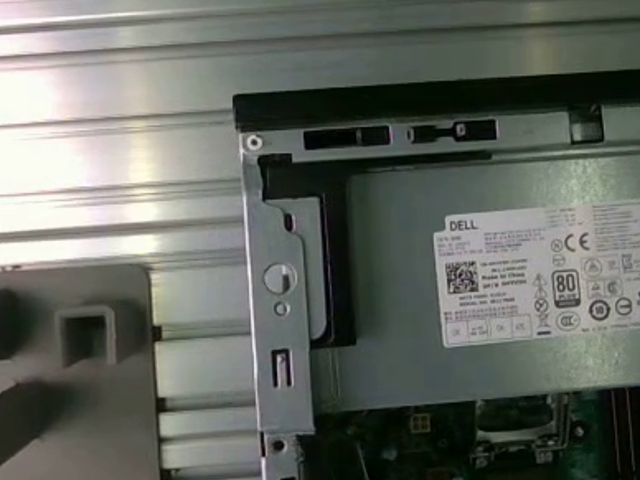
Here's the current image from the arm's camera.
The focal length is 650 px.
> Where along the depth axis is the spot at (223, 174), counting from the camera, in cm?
36.8 centimeters
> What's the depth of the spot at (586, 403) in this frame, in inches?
14.2 inches
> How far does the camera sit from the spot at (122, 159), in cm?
36.5 centimeters
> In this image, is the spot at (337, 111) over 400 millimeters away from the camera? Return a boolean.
false
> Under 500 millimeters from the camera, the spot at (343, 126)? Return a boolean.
true
